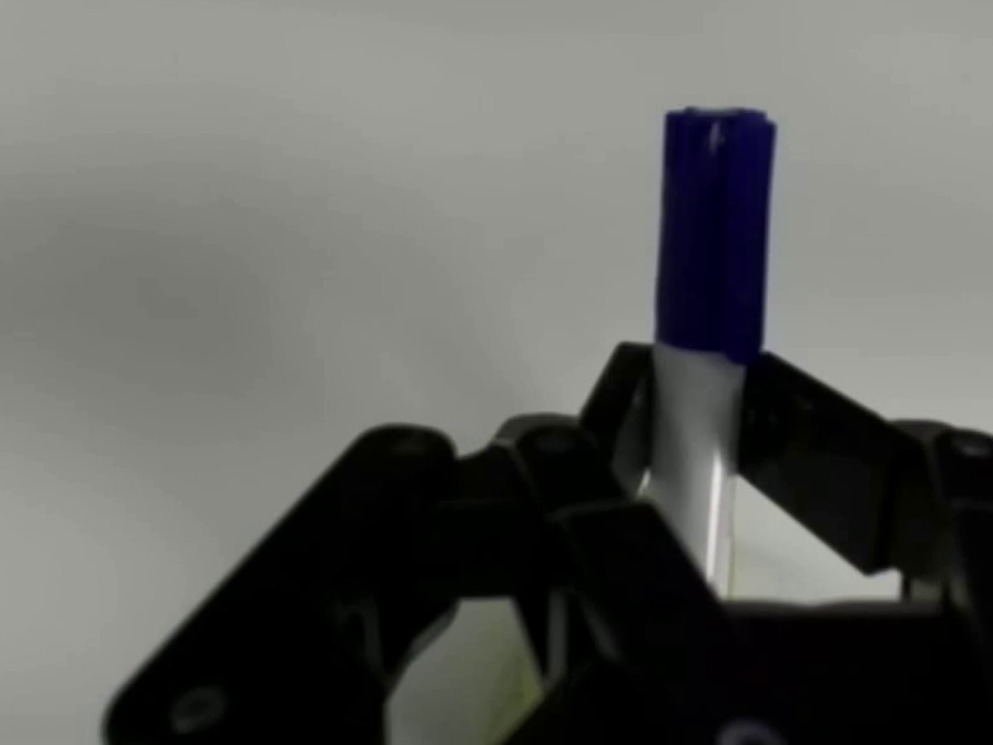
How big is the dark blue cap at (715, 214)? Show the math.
Actual size: about 4.0 cm
Edge pixels: (708, 351), (721, 109)
Size in pixels = sqrt((721 - 708)^2 + (351 - 109)^2) = 242 px
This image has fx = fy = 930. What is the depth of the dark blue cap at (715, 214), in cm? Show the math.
Distance = focal length * actual size / size in pixels = 930 * 4.0 / 242 = 15.4 cm
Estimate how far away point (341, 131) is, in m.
0.315
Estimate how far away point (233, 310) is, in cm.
30.3
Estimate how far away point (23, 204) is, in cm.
30.8
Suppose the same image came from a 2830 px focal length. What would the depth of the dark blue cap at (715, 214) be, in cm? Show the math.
Distance = focal length * actual size / size in pixels = 2830 * 4.0 / 242 = 46.8 cm
